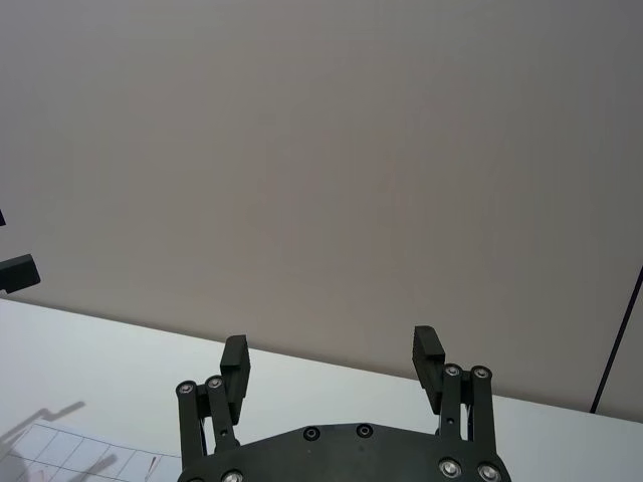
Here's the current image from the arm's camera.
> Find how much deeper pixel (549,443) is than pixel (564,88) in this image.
5.9 cm farther.
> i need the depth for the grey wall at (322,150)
It's roughly 37.3 cm from the lens.
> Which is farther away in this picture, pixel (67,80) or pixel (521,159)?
Pixel (67,80).
